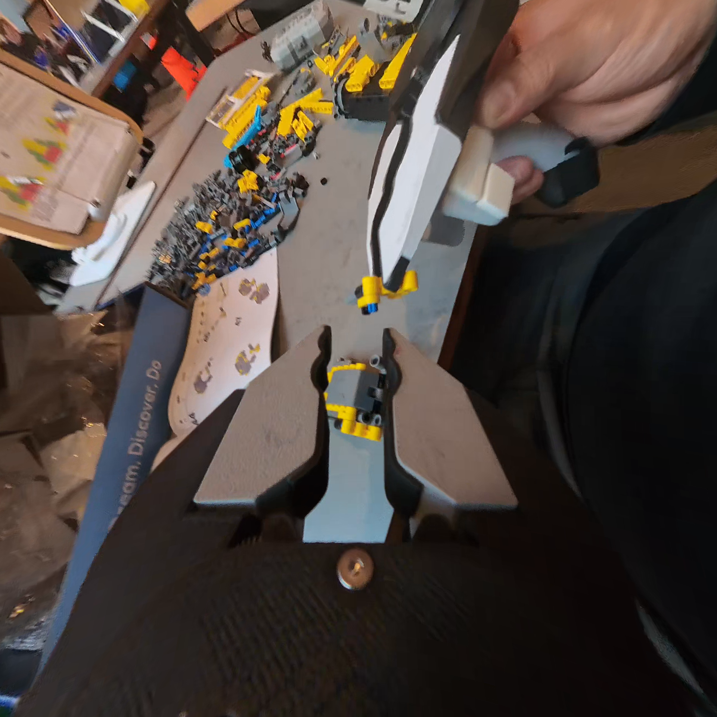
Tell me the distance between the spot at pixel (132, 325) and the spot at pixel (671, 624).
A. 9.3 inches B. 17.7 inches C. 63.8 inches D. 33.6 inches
B
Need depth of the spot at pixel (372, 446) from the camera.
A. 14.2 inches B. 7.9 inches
B
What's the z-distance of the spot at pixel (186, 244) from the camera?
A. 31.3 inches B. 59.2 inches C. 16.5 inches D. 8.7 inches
C
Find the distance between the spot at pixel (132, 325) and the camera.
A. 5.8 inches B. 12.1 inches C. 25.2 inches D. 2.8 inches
B
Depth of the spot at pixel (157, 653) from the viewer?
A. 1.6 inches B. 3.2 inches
A
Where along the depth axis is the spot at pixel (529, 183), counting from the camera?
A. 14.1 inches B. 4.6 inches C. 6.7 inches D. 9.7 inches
C
